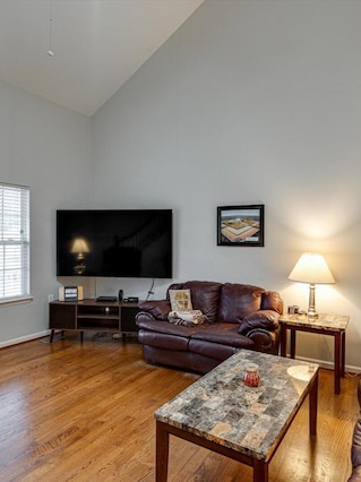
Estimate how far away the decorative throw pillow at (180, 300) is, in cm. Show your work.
Opposite edges: (169, 300), (191, 300)
True span ~ 27.4 cm
Apparent span = 191 - 169 = 22 px
Focal length ~ 330 px
Distance from the camera = focal length * true span / apparent span = 330 * 27.4 / 22 = 411.0 cm
